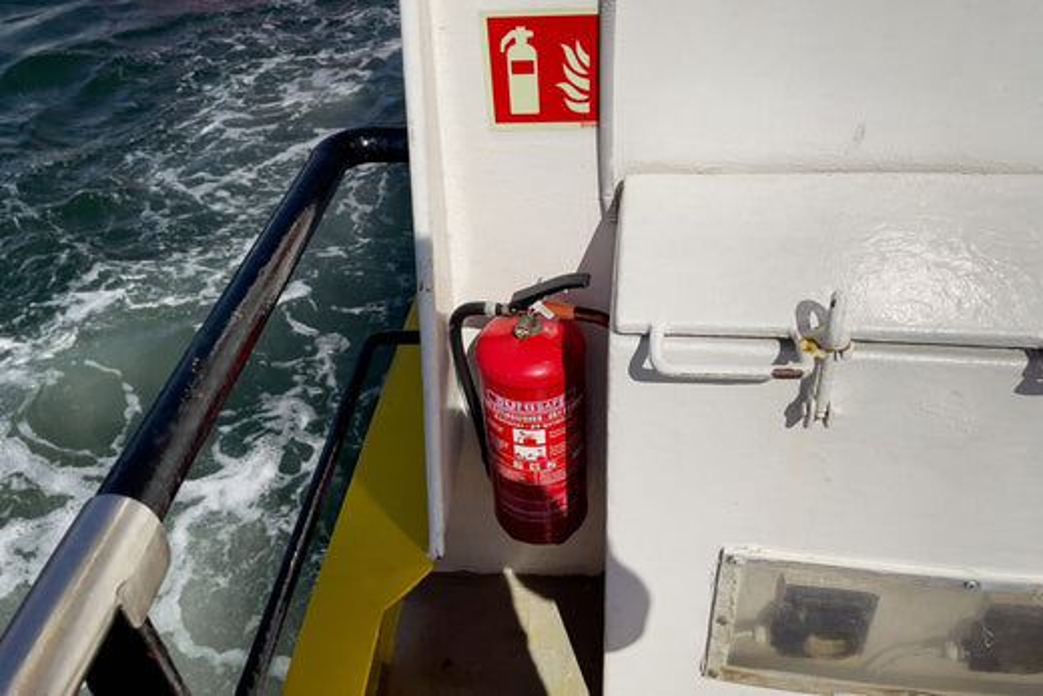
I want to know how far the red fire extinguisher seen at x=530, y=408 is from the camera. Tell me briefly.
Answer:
Maybe 2.13 metres.
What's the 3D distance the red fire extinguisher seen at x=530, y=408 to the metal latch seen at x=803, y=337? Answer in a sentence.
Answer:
That's roughly 0.57 metres.
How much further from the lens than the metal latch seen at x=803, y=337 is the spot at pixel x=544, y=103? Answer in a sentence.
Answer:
The spot at pixel x=544, y=103 sits 0.32 metres further back.
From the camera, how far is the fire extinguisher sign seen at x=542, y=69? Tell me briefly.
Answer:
Roughly 2.02 metres from the viewpoint.
